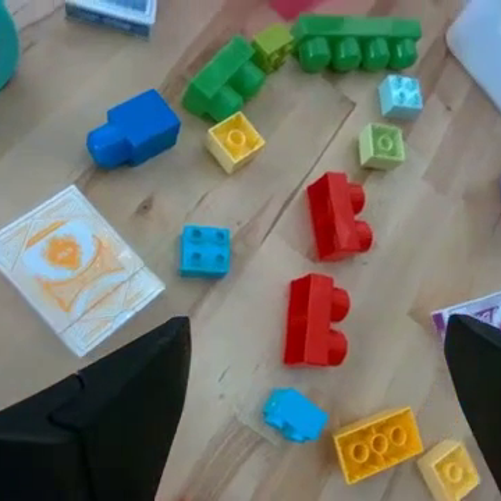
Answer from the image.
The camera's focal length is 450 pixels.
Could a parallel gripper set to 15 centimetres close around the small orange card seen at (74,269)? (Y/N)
Y

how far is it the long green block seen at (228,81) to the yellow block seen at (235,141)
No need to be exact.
5 centimetres

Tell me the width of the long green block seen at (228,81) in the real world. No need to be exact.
4 centimetres

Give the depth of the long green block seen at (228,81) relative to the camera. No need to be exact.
35 centimetres

